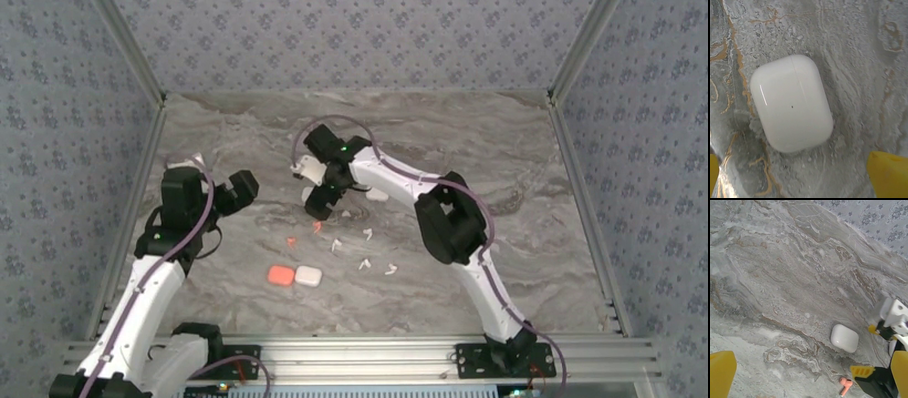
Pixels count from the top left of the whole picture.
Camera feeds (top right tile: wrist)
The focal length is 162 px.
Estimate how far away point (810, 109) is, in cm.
9.7
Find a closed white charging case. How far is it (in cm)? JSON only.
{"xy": [791, 103], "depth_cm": 9.6}
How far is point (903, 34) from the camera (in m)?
0.115
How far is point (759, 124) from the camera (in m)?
0.116
